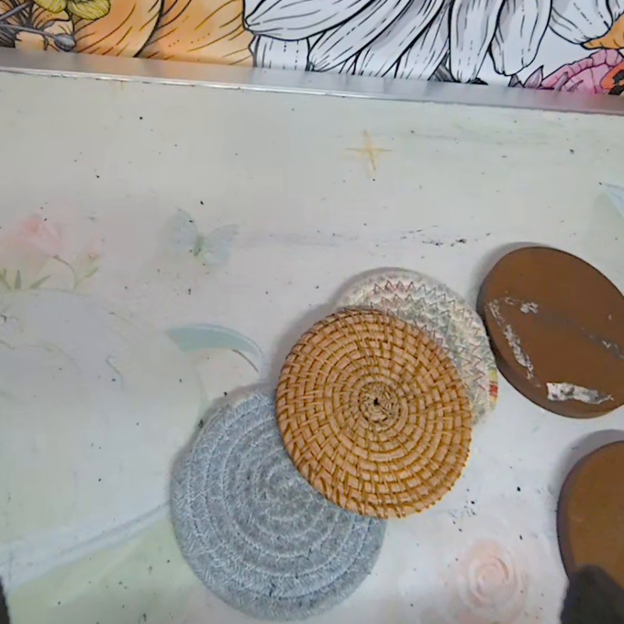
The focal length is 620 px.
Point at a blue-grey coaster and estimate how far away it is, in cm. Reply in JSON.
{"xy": [277, 549], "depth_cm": 29.8}
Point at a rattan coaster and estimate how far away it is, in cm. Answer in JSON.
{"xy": [369, 396], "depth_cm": 33.9}
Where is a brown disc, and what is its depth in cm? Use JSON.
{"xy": [564, 331], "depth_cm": 39.0}
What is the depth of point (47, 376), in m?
0.322
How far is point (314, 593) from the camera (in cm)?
29.3
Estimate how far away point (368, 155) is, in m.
0.452
